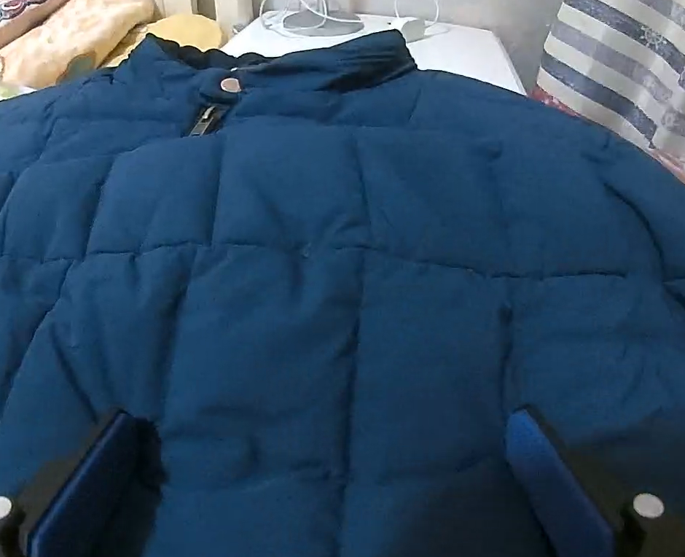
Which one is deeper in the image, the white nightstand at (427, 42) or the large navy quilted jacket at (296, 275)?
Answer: white nightstand
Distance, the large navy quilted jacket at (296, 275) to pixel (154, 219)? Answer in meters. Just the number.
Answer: 0.060
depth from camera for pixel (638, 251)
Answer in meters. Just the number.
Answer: 0.147
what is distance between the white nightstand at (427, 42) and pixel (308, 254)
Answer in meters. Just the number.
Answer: 0.737
